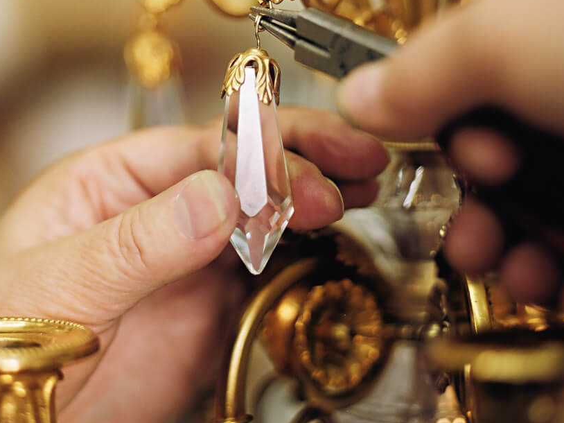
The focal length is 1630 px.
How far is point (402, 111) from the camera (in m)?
0.488
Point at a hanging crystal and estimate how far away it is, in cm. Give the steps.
Location: (256, 156)
Endpoints: (249, 50), (260, 272)
Apparent size = √((260 − 249)² + (272 − 50)²) = 222 px
True size ≈ 7.1 cm
Distance from the camera = focal length × true size ÷ apparent size = 1630 × 7.1 ÷ 222 = 52.1 cm
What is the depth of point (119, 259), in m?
0.544
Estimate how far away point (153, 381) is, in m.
0.670
